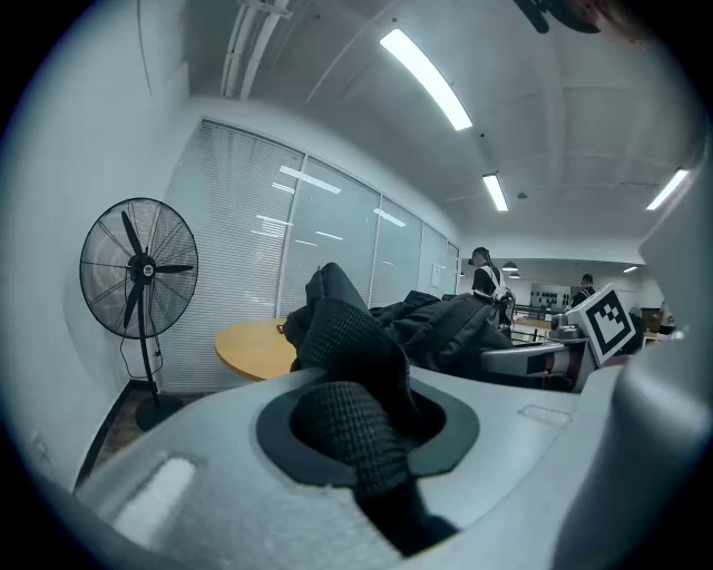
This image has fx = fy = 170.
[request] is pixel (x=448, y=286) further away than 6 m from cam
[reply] Nope.
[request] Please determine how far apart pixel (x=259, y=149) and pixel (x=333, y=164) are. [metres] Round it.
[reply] Around 0.8 m.
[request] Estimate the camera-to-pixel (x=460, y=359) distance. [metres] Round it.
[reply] I'd say 0.2 m.
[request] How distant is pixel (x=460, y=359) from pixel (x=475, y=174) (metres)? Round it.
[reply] About 3.6 m, straight-line.
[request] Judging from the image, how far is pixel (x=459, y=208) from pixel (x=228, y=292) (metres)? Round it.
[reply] Somewhere around 4.4 m.
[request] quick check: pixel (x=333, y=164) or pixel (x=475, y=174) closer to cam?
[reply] Pixel (x=333, y=164), by the look of it.
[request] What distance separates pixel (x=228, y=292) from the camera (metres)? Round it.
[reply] About 1.2 m from the camera.
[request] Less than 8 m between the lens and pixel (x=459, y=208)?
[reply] Yep.
